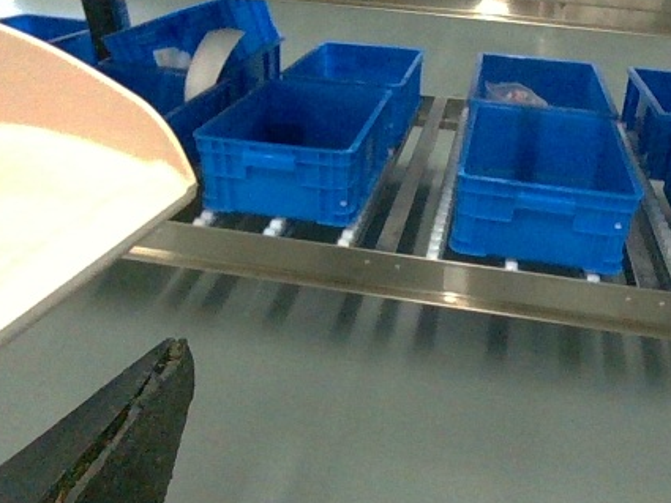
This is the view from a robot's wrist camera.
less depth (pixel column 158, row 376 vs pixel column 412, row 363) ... pixel column 158, row 376
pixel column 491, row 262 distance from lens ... 1282 mm
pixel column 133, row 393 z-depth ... 87 mm
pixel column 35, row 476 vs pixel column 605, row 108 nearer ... pixel column 35, row 476
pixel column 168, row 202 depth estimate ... 280 mm
